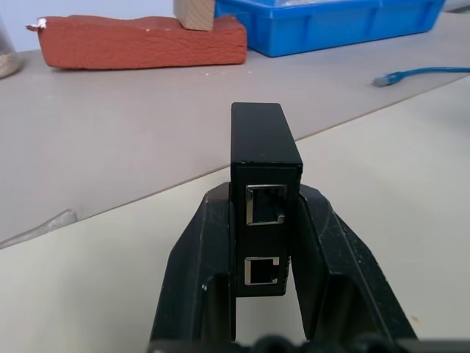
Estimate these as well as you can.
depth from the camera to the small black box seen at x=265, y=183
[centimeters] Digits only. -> 7.7
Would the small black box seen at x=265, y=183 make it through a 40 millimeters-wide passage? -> Yep
